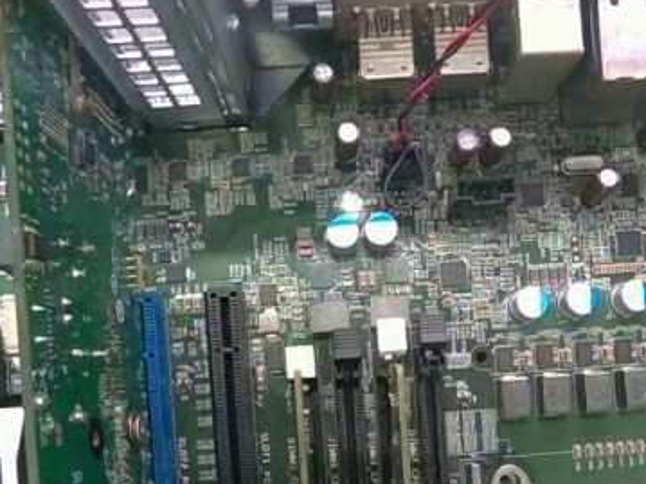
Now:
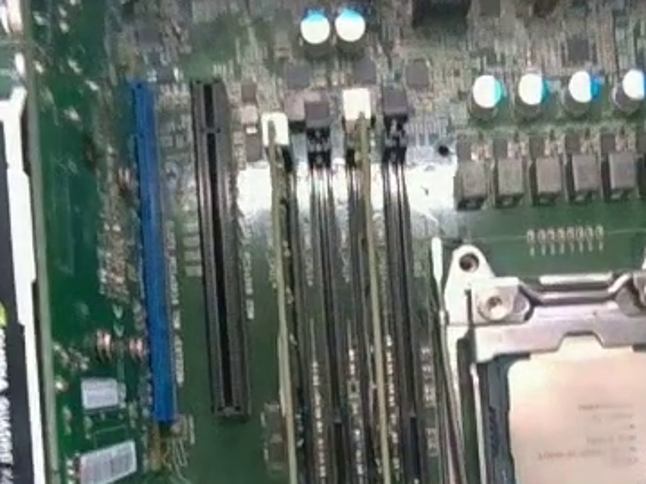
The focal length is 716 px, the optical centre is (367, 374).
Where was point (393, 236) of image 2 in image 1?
[427, 457]
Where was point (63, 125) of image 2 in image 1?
[67, 436]
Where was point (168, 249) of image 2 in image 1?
[180, 467]
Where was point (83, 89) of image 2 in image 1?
[88, 367]
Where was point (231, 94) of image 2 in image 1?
[248, 296]
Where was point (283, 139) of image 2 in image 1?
[309, 372]
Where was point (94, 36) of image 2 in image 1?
[99, 289]
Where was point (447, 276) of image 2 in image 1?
out of view
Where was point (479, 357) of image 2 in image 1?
out of view
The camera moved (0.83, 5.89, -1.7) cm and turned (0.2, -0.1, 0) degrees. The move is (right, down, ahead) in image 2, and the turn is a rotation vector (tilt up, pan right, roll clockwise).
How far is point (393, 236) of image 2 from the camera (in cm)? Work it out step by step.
Same point in image 1: (427, 457)
Lens distortion: small
Without the rotation = (427, 457) rotated by (-0.2, 0.1, 0) degrees = (428, 460)
Shift in y = 460 − 236 = 224 px
Pixels from centre = 460 − 374 = 86 px
Depth = (focal length × move down − pixels from centre × move ahead) ÷ shift = (716 × 5.89 − 86 × (-1.7)) ÷ 224 = (4217.24 − (-146.2)) ÷ 224 = 4363.44 ÷ 224 = 19.5 cm
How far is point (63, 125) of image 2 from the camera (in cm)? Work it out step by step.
Same point in image 1: (67, 436)
Lens distortion: small
Without the rotation = (67, 436) rotated by (-0.2, 0.1, 0) degrees = (68, 438)
Shift in y = 438 − 125 = 313 px
Pixels from centre = 438 − 374 = 64 px
Depth = (focal length × move down − pixels from centre × move ahead) ÷ shift = (716 × 5.89 − 64 × (-1.7)) ÷ 313 = (4217.24 − (-108.8)) ÷ 313 = 4326.04 ÷ 313 = 13.8 cm
